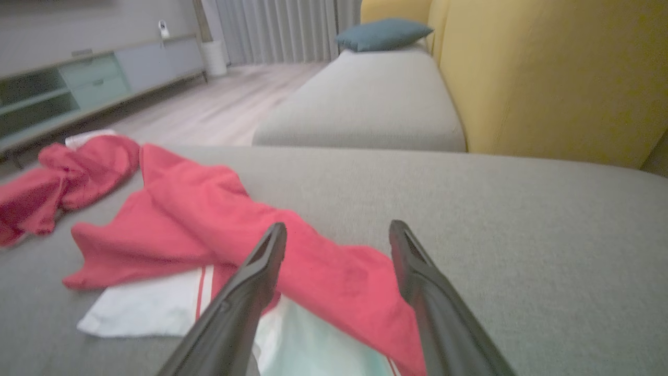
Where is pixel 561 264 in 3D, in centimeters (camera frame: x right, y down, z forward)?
(21.3, 5.2, 23.3)

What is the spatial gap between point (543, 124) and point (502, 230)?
1.097 feet

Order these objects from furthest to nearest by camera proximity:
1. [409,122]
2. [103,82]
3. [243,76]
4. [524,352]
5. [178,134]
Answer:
[243,76]
[103,82]
[178,134]
[409,122]
[524,352]

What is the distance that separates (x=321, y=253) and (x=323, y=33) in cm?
387.9

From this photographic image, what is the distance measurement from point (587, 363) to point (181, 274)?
13.77 inches

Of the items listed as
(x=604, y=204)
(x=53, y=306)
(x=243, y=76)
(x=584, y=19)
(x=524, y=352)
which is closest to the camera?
(x=524, y=352)

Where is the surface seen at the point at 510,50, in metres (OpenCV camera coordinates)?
(0.315, -0.284, 0.445)

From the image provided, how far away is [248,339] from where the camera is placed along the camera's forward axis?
70 millimetres

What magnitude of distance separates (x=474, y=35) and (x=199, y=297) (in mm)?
864

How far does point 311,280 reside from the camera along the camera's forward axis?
0.20m

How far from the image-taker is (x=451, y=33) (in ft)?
3.48

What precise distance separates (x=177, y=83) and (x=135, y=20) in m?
0.72

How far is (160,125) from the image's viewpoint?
1.87m

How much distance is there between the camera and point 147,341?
21.8 centimetres

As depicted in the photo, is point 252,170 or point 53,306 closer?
point 53,306

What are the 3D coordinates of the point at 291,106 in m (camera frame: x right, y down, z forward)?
(-0.125, -0.299, 0.751)

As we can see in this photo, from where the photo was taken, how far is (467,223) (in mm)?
280

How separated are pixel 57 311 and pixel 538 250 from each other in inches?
19.16

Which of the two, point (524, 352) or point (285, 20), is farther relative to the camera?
point (285, 20)

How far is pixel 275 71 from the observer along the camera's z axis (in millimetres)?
3155

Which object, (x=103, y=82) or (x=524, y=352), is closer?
(x=524, y=352)

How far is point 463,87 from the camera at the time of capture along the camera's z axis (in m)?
0.72

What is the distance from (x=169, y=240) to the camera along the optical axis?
0.866 feet
